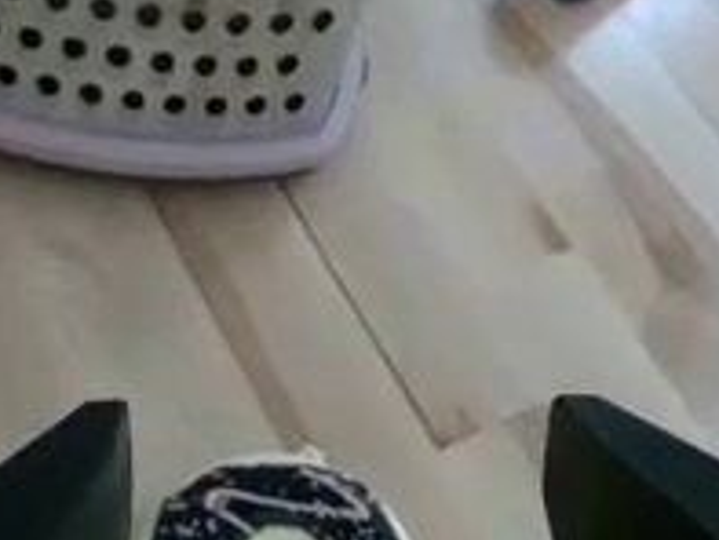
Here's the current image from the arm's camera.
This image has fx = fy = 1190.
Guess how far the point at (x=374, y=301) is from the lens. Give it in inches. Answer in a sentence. Relative to the camera, the point at (x=374, y=301) sits at a depth of 15.3 inches.
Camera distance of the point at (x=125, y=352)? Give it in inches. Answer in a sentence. Seen from the camera, the point at (x=125, y=352) lies at a depth of 13.9 inches.
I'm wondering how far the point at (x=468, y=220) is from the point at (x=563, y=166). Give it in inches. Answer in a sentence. distance from the point at (x=563, y=166) to the point at (x=468, y=220) is roughly 1.9 inches
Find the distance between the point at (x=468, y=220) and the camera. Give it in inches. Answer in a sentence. As far as I can tell, the point at (x=468, y=220) is 16.4 inches from the camera.
